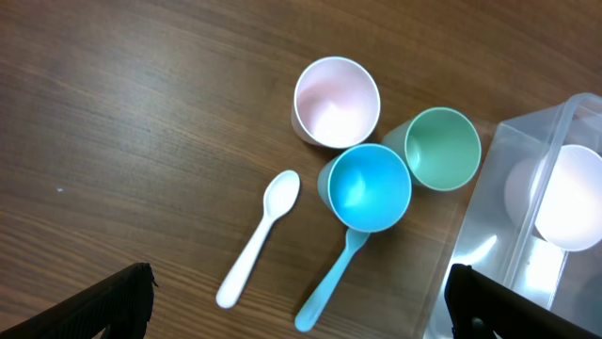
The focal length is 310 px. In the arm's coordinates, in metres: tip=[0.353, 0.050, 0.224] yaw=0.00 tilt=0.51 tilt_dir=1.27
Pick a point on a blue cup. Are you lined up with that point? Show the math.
Blue cup: pixel (364, 182)
Going straight down, the gripper lands at: (264, 208)
Offset right in the image ≈ 0.109 m
Offset up in the image ≈ 0.029 m
Image right, in the arm's axes = (cos(yaw), sin(yaw)) = (cos(0.00), sin(0.00)) = (1.000, 0.000)
Image up, in the arm's axes = (-sin(yaw), cos(yaw)) = (0.000, 1.000)
Move = offset right × image right + offset up × image up = 0.109 × (1.000, 0.000) + 0.029 × (0.000, 1.000) = (0.109, 0.029) m
Target = tip + move = (0.353, 0.050) + (0.109, 0.029) = (0.462, 0.079) m
Distance to move = √(0.109² + 0.029²) = 0.113 m
Lined up (within 0.02 m)? 0.113 ≥ 0.02, so no
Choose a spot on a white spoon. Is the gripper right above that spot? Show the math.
White spoon: pixel (280, 194)
Going straight down, the gripper lands at: (264, 208)
Offset right in the image ≈ 0.017 m
Offset up in the image ≈ 0.015 m
Image right, in the arm's axes = (cos(yaw), sin(yaw)) = (cos(0.00), sin(0.00)) = (1.000, 0.000)
Image up, in the arm's axes = (-sin(yaw), cos(yaw)) = (0.000, 1.000)
Move = offset right × image right + offset up × image up = 0.017 × (1.000, 0.000) + 0.015 × (0.000, 1.000) = (0.017, 0.015) m
Target = tip + move = (0.353, 0.050) + (0.017, 0.015) = (0.370, 0.065) m
Distance to move = √(0.017² + 0.015²) = 0.023 m
Lined up (within 0.02 m)? 0.023 ≥ 0.02, so no
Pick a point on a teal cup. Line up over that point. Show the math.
Teal cup: pixel (435, 141)
Going straight down, the gripper lands at: (264, 208)
Offset right in the image ≈ 0.184 m
Offset up in the image ≈ 0.074 m
Image right, in the arm's axes = (cos(yaw), sin(yaw)) = (cos(0.00), sin(0.00)) = (1.000, 0.000)
Image up, in the arm's axes = (-sin(yaw), cos(yaw)) = (0.000, 1.000)
Move = offset right × image right + offset up × image up = 0.184 × (1.000, 0.000) + 0.074 × (0.000, 1.000) = (0.184, 0.074) m
Target = tip + move = (0.353, 0.050) + (0.184, 0.074) = (0.537, 0.124) m
Distance to move = √(0.184² + 0.074²) = 0.198 m
Lined up before moving (within 0.02 m)? 0.198 ≥ 0.02, so no
